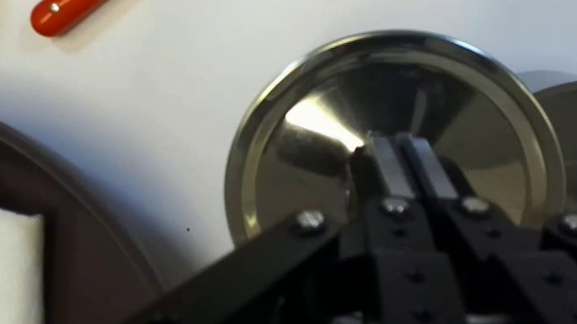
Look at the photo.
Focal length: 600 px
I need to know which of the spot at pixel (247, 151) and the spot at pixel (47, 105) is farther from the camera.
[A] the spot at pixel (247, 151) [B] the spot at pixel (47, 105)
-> B
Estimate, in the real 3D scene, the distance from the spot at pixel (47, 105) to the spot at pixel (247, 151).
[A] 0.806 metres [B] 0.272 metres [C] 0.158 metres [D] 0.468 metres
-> C
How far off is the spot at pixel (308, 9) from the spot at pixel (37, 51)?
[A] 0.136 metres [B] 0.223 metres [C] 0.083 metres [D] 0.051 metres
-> A
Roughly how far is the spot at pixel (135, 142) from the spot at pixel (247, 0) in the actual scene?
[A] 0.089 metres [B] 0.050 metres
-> A
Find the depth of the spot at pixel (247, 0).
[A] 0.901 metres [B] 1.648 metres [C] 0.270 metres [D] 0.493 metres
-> C
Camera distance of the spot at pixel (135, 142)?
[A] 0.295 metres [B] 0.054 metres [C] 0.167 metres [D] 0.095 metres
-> A
